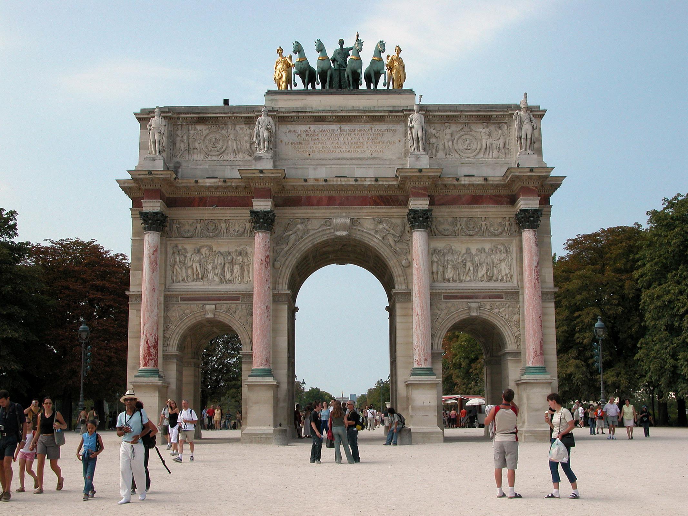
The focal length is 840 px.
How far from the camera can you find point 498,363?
36.4 m

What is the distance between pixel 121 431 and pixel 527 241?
2263 centimetres

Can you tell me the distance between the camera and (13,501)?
14211 mm

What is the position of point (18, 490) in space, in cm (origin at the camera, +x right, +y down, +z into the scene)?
(-597, 426, 1538)

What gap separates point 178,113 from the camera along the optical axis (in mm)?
35250

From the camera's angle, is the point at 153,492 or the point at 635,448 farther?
the point at 635,448

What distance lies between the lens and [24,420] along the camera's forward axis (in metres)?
14.5

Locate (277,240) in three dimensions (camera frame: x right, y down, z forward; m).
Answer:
(-2.72, -0.74, 34.44)

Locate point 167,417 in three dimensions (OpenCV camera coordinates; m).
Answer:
(-5.15, 4.65, 24.50)

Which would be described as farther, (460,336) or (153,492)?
(460,336)

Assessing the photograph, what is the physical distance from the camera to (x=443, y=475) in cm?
1802

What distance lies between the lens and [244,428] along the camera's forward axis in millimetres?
31984

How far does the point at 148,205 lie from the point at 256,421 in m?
9.68

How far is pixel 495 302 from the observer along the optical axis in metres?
33.9

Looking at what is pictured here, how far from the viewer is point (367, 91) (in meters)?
36.0

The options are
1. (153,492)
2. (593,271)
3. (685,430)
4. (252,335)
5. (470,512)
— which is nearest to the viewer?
(470,512)

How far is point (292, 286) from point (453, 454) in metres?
13.9

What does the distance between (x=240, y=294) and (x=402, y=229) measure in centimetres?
713

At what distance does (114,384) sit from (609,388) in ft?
97.3

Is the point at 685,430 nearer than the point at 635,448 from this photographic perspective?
No

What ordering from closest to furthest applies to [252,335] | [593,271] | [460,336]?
[252,335], [593,271], [460,336]

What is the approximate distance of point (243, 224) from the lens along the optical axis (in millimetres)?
34625

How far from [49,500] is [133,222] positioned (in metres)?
21.9
